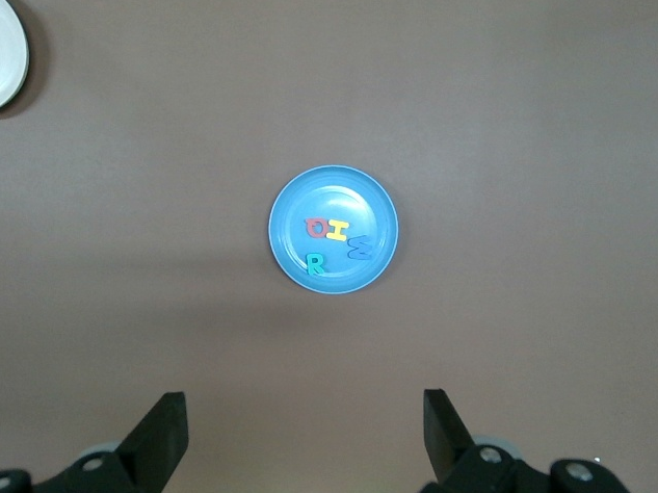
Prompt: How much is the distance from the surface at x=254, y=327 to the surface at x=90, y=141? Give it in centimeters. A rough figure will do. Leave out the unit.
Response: 39

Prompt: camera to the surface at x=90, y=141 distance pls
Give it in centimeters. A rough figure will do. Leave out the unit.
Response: 63

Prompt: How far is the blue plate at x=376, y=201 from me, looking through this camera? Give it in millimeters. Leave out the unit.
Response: 623

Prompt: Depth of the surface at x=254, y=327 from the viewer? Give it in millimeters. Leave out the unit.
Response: 659

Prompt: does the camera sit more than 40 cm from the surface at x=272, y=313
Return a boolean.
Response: true

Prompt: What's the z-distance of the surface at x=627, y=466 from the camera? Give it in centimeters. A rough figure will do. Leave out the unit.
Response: 67

